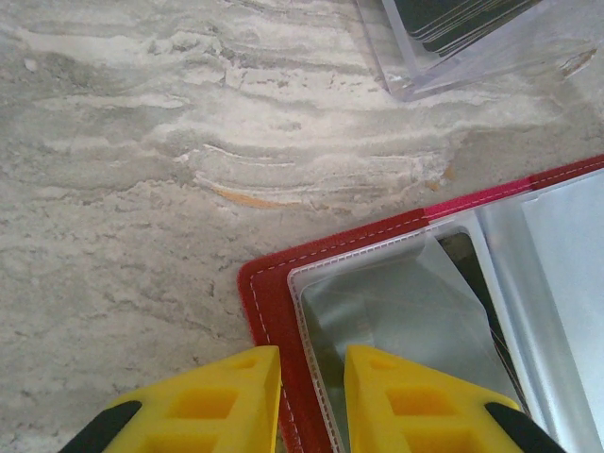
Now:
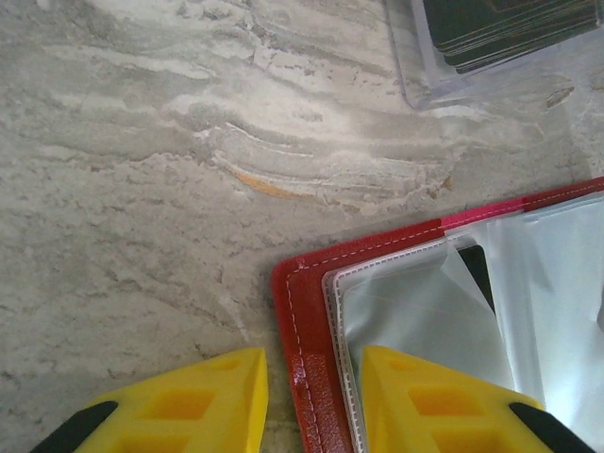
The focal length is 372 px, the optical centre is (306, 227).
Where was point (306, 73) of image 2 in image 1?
[279, 85]
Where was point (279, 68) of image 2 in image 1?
[252, 85]
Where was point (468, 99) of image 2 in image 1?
[463, 82]
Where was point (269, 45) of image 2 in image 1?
[239, 65]
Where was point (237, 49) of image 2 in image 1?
[208, 74]
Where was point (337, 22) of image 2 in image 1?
[307, 30]
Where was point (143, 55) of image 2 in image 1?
[121, 94]
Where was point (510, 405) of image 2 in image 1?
[485, 405]
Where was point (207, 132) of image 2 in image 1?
[186, 156]
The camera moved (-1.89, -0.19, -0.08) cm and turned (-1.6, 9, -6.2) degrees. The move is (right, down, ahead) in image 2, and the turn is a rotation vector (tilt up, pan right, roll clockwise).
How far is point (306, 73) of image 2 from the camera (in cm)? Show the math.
Same point in image 1: (279, 85)
Lens distortion: small
Without the rotation = (279, 85) rotated by (1.6, -9, 6.2) degrees = (235, 64)
Parallax in x = 235 - 306 = -71 px
Pixels from centre = 235 - 306 = -71 px
Depth = (focal length * move right - pixels from centre * move ahead) / parallax = (372 * (-1.89) - (-71) * (-0.08)) / (-71) = (-703.08 - 5.68) / (-71) = -708.76 / (-71) = 10.0 cm
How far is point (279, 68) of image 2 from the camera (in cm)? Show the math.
Same point in image 1: (252, 85)
Lens distortion: small
Without the rotation = (252, 85) rotated by (1.6, -9, 6.2) degrees = (207, 60)
Parallax in x = 207 - 279 = -72 px
Pixels from centre = 207 - 306 = -99 px
Depth = (focal length * move right - pixels from centre * move ahead) / parallax = (372 * (-1.89) - (-99) * (-0.08)) / (-72) = (-703.08 - 7.92) / (-72) = -711 / (-72) = 9.9 cm
